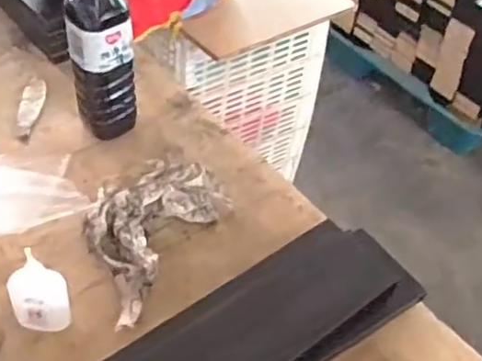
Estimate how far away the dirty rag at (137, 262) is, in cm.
61.9
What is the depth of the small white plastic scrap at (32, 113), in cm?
77.3
